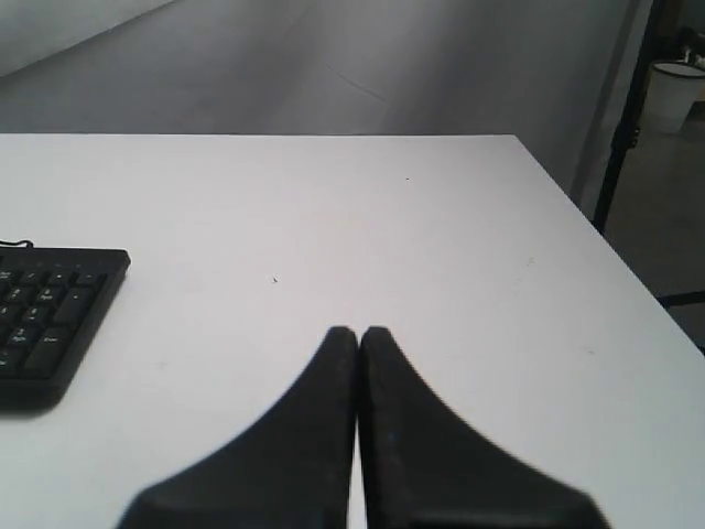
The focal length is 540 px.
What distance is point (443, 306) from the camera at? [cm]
41.2 centimeters

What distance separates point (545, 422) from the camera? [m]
0.328 meters

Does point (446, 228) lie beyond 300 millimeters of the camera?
yes

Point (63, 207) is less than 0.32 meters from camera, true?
no

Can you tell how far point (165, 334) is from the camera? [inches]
14.7 inches

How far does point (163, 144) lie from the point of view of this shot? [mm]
627 millimeters

